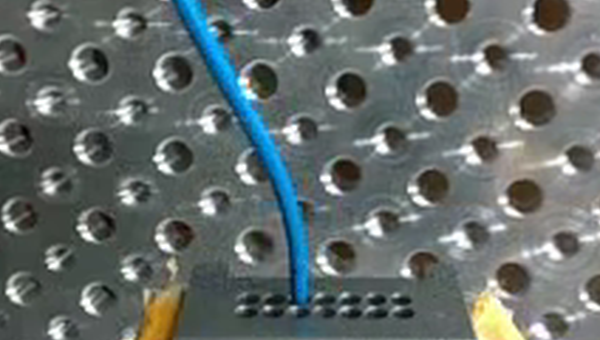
Give me the direct distance from the small grey metal connector block near <324, 315> to the spot at pixel <7, 213>. Roughly is fine. -> 0.12 m
How much more remote from the camera is the spot at pixel <482, 270> than the small grey metal connector block near <324, 315>? Roughly is fine. -> 0.07 m
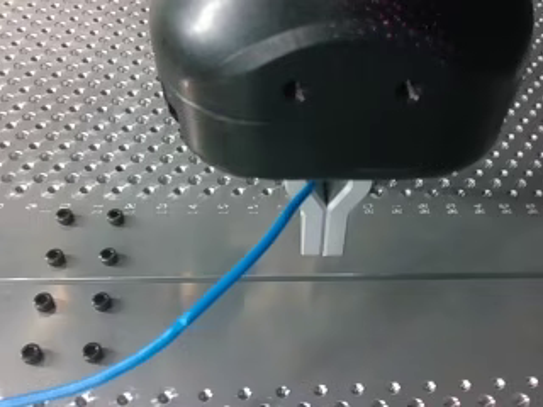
Give me the direct distance from the spot at pixel <218, 265> to the spot at pixel <530, 104>. Roughly is fine. -> 0.31 m
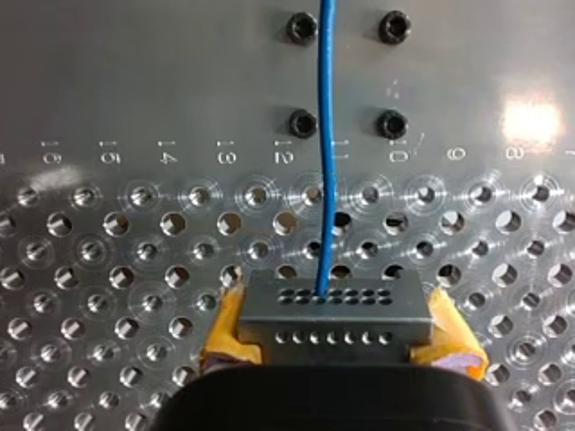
Give me the direct distance from the perforated counter near <60, 261> to the plain metal strip near <142, 81>. Roughly is fine. -> 0.07 m
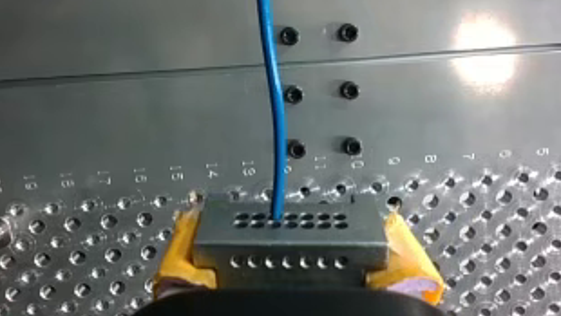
Give me the direct distance from the spot at pixel <73, 130> to the spot at pixel <95, 69>. Roughly is fine. -> 0.04 m
